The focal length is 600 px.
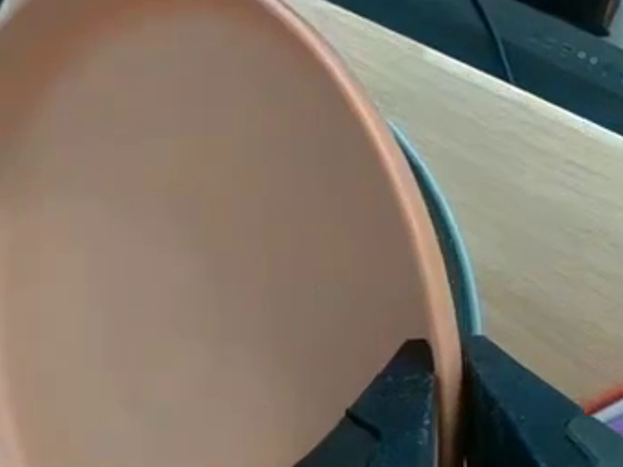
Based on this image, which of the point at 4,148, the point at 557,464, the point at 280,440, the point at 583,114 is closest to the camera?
the point at 557,464

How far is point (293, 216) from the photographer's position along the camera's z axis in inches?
4.93

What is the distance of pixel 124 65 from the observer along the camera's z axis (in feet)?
0.495

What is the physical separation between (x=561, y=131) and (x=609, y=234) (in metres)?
0.033

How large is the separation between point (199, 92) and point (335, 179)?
0.043 meters

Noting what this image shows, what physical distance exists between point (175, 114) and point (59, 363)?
81mm

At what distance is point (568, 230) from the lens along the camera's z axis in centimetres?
16.2

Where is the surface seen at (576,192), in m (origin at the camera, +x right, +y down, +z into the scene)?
(0.076, -0.012, 0.163)

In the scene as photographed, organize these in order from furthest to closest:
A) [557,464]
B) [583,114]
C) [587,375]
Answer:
[583,114]
[587,375]
[557,464]

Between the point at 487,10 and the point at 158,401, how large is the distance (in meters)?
0.667

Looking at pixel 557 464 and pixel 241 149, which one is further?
pixel 241 149

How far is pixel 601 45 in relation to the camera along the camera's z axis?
0.646 m

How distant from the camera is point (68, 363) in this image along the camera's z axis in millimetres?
174

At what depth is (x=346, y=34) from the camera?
190 mm

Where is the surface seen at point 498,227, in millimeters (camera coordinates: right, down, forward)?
(55, -2, 168)

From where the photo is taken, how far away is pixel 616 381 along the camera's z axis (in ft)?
0.502

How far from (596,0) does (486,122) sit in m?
0.912

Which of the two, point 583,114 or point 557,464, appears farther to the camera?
point 583,114

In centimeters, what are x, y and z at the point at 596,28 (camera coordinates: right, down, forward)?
(49.3, -35.5, 98.7)

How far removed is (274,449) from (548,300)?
8.5cm

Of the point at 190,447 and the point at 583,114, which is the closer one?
the point at 190,447

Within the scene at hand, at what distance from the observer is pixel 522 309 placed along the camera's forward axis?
0.536 ft

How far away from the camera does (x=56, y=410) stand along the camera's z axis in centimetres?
17.6
